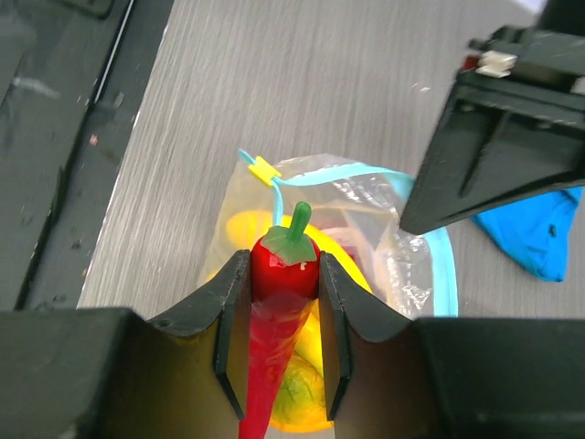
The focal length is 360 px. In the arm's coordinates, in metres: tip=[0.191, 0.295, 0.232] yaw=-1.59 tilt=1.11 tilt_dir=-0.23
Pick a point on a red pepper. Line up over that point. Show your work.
Red pepper: at (285, 256)
Spot straight below the gripper: (287, 262)
Error right in the image: about -0.007 m
Error up in the image: about 0.001 m
Image right, in the arm's axes = (cos(yaw), sin(yaw)) = (cos(-1.59), sin(-1.59)) = (-0.019, -1.000)
Image up, in the arm's axes = (-sin(yaw), cos(yaw)) = (1.000, -0.019)
Move = error right * image right + error up * image up = -0.007 * (-0.019, -1.000) + 0.001 * (1.000, -0.019) = (0.001, 0.007) m
Goal = tip + move = (0.191, 0.295) + (0.001, 0.007) = (0.192, 0.302) m
Distance to move = sqrt(0.001^2 + 0.007^2) = 0.007 m
Already lined up (within 0.02 m)? 0.007 < 0.02, so yes
